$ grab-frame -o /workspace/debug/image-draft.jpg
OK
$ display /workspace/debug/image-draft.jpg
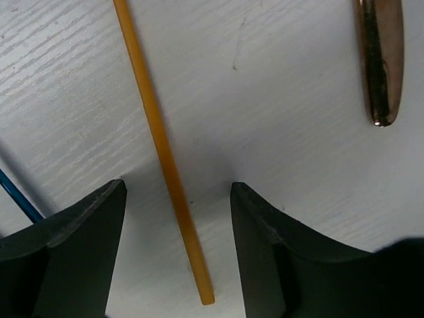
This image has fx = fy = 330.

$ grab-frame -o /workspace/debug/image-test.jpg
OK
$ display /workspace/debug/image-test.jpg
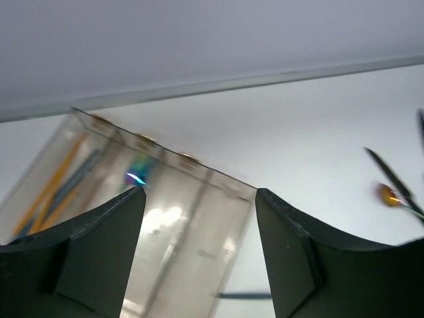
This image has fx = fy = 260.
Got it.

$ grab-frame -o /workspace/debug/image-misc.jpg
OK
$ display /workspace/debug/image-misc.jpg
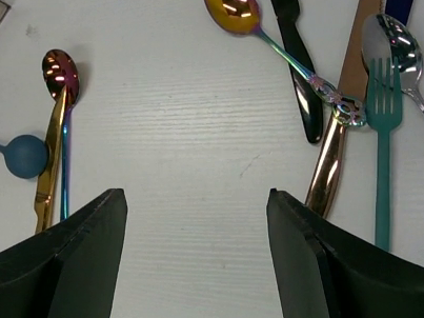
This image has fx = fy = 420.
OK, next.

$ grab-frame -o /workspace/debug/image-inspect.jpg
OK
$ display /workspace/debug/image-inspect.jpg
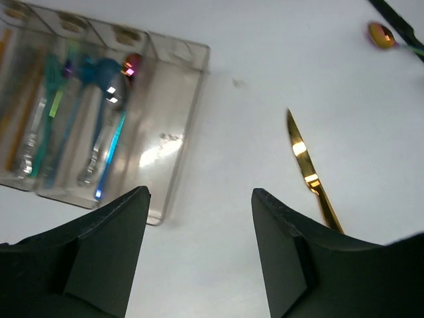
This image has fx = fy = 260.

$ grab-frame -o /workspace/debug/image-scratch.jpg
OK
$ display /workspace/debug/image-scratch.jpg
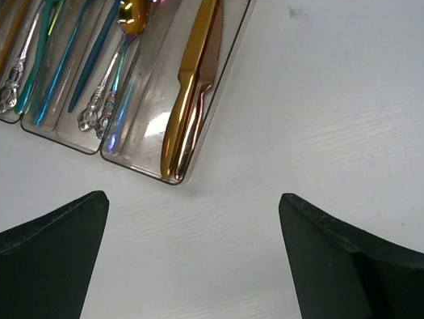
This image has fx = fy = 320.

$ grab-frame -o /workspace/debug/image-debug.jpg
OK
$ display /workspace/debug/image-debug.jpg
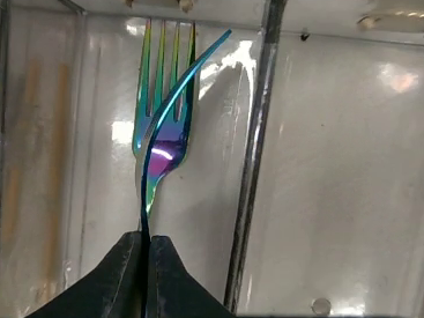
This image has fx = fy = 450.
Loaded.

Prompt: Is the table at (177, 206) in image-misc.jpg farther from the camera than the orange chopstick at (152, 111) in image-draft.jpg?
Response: yep

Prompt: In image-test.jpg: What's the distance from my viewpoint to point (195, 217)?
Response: 16.6 in

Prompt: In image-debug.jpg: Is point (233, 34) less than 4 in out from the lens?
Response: nope

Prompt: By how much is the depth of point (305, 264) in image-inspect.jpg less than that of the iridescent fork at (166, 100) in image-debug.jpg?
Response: 4.4 in

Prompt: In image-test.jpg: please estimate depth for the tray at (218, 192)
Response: 17.3 in

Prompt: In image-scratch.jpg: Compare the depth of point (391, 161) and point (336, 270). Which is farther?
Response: point (391, 161)

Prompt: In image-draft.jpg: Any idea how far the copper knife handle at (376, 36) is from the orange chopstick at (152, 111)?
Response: 3.7 in

